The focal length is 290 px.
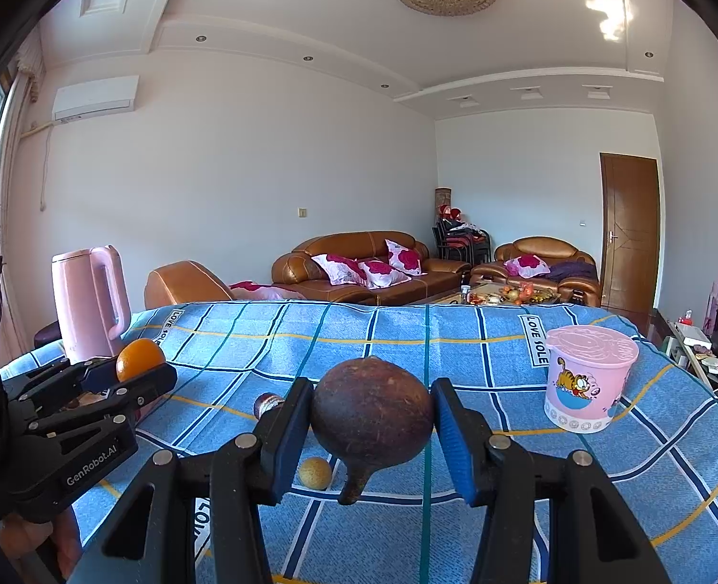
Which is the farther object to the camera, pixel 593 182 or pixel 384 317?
pixel 593 182

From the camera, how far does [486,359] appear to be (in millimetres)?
336

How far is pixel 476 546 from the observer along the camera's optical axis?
0.380 ft

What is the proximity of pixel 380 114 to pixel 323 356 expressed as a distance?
12.750 ft

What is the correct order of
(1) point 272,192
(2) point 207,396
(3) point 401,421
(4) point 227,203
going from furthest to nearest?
(1) point 272,192 → (4) point 227,203 → (2) point 207,396 → (3) point 401,421

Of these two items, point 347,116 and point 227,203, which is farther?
point 347,116

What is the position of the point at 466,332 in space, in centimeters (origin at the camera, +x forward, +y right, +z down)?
(37.2, 14.3, 5.4)

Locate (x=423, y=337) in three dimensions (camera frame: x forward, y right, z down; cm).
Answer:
(38.2, 8.6, 6.0)

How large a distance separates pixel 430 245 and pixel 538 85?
281.1 centimetres

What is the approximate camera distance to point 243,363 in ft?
1.225

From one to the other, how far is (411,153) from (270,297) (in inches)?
130.46

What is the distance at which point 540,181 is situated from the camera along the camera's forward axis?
10.668 feet

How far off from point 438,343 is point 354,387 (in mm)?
295

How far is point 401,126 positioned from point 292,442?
4.373 metres

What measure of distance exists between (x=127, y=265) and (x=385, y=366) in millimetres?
2463

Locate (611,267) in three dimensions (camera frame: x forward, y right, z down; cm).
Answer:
(276.1, 328.1, -37.4)

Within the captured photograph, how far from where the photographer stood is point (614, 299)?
2.771m

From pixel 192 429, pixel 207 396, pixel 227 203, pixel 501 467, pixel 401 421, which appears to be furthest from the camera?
pixel 227 203

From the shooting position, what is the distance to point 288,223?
108.33 inches

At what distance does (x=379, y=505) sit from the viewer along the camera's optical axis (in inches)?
6.40

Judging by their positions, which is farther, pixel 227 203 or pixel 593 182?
pixel 593 182

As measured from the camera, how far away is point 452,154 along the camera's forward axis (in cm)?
409.7

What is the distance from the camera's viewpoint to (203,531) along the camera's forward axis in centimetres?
12.8
